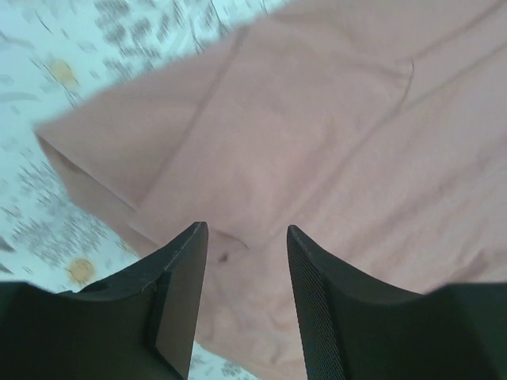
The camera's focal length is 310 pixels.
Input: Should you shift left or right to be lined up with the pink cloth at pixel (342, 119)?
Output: Hmm, right.
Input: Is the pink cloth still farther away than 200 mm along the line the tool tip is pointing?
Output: nope
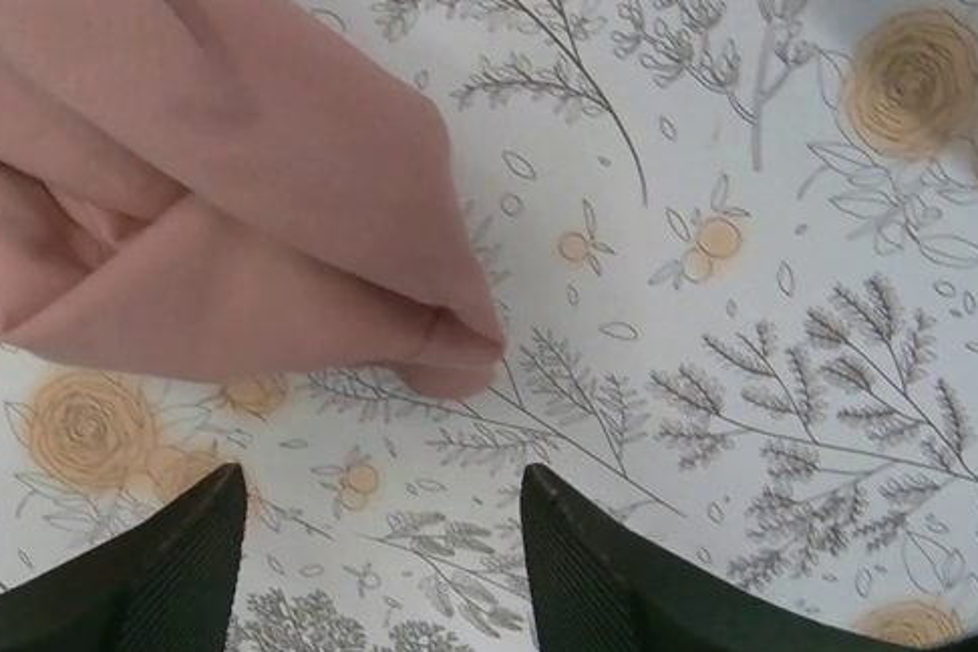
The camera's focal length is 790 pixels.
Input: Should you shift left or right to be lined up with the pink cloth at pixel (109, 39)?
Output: Hmm, left.
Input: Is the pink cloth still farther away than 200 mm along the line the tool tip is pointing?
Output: nope
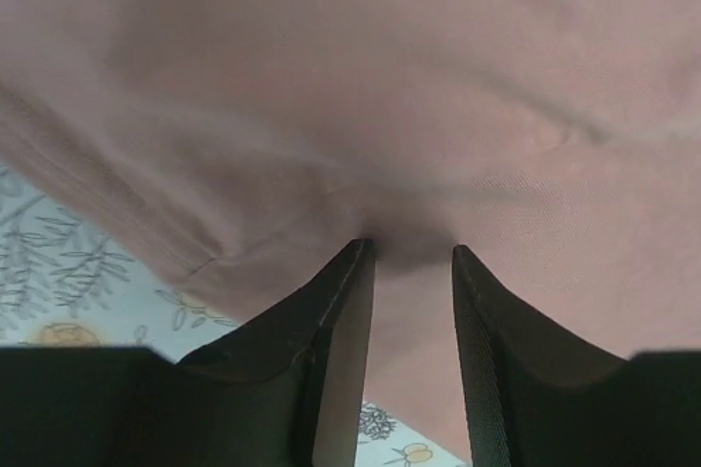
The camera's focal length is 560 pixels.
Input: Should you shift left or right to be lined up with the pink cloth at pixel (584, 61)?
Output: Hmm, right.
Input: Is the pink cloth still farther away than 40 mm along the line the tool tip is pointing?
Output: nope
